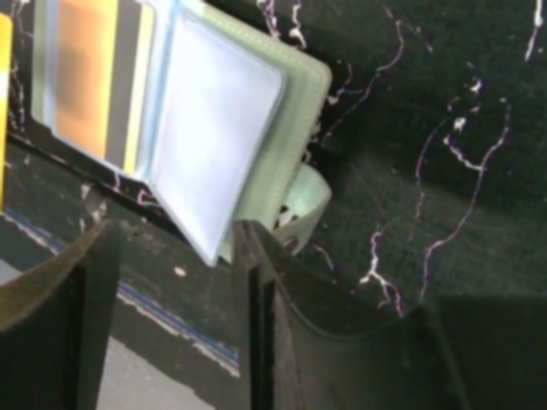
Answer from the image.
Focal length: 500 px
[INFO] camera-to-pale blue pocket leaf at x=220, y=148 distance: 8 inches
